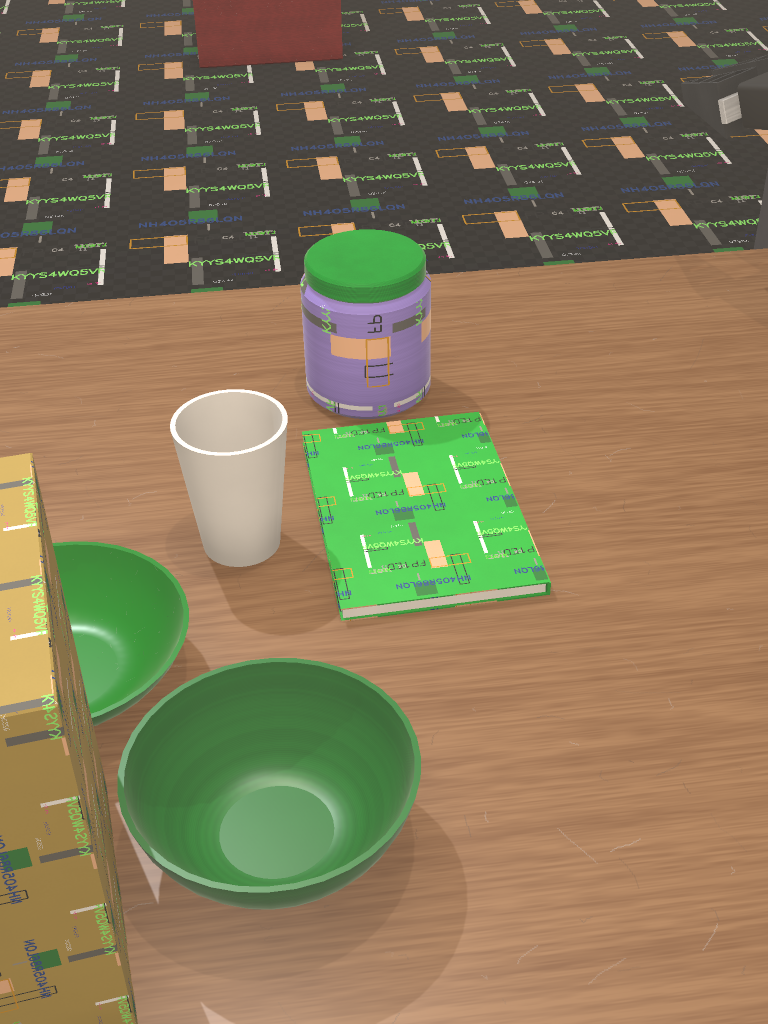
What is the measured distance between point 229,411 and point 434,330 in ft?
0.890

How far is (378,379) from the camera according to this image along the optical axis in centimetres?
89.2

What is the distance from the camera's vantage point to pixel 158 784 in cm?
63.0

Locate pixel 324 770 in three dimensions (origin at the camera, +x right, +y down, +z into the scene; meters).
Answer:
(-0.030, 0.130, 0.659)

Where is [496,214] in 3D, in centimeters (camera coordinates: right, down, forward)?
(22.4, -59.3, 261.4)

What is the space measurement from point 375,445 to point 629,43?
2.838 meters

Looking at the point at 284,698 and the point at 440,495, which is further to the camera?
the point at 440,495

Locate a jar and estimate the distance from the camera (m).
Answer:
(366,323), 0.865 m

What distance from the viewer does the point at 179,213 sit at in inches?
103.96

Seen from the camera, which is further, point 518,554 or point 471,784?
point 518,554

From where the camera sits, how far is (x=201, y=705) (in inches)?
25.71

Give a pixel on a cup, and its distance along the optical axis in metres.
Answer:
[234,480], 0.746 metres

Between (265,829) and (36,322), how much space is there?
0.544 metres

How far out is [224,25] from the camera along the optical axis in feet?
10.604

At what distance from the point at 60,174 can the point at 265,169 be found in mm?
437

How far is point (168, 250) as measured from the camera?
2.514m

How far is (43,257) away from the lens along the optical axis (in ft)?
8.202

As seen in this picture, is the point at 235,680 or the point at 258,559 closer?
the point at 235,680

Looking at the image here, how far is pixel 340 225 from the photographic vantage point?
101.83 inches
